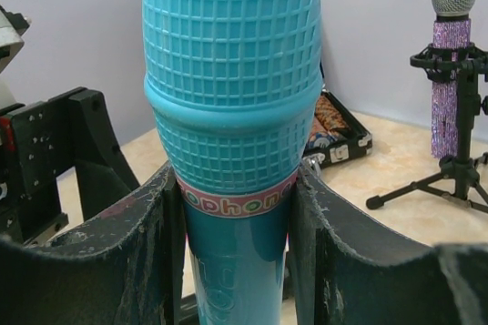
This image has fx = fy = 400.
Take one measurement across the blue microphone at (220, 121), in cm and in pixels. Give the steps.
Real size ≈ 3.6 cm
Endpoints: (156, 123), (311, 120)
Apparent size = √((311 − 156)² + (123 − 120)²) = 155 px
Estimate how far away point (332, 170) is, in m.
0.615
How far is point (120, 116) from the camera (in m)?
0.871
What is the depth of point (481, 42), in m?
0.576
